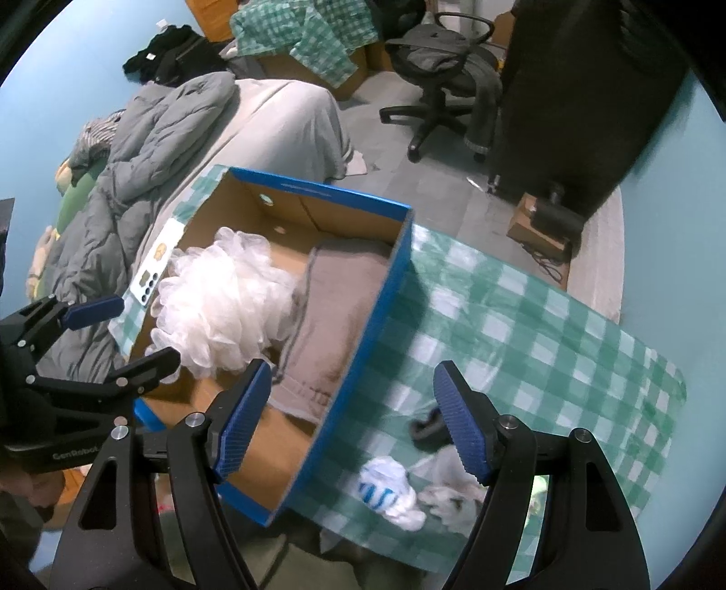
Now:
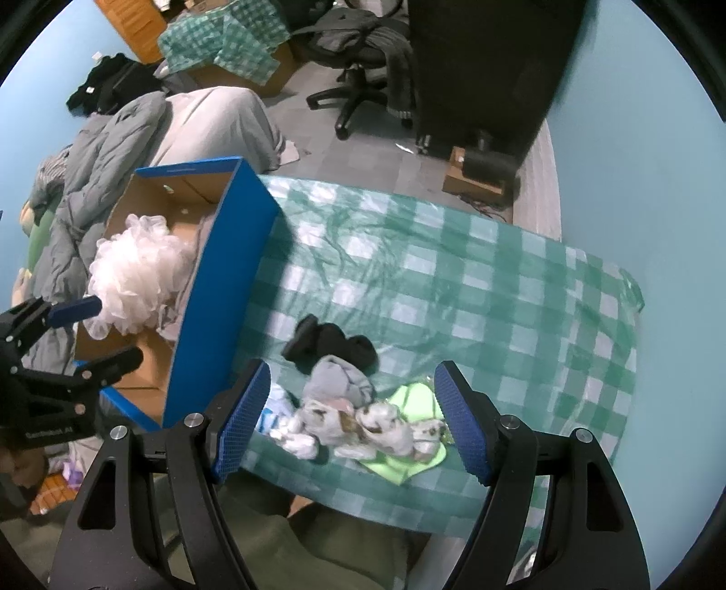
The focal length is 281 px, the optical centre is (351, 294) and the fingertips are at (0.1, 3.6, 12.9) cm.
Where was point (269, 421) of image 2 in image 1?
[389, 500]
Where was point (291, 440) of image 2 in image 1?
[404, 516]
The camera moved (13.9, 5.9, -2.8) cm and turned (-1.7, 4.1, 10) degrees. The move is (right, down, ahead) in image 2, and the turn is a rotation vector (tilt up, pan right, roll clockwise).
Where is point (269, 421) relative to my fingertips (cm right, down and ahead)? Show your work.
Same point in image 1: (389, 500)
Lens distortion: too large to triangulate
Depth: about 25.6 cm
Right of the camera: about -8.3 cm
Down from the camera: about 13.0 cm
From the fingertips = (right, down, depth) - fingertips = (-8.3, 13.0, 25.6) - (0.1, 3.6, 12.9) = (-8.4, 9.4, 12.7) cm
Would closing now pinch that exact spot? no
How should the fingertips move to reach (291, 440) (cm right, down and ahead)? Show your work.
Same point in image 1: (404, 516)
Lens distortion: too large to triangulate
Depth: about 25.4 cm
Right of the camera: about -6.1 cm
Down from the camera: about 15.0 cm
From the fingertips = (right, down, depth) - fingertips = (-6.1, 15.0, 25.4) - (0.1, 3.6, 12.9) = (-6.2, 11.4, 12.5) cm
Would closing now pinch that exact spot? no
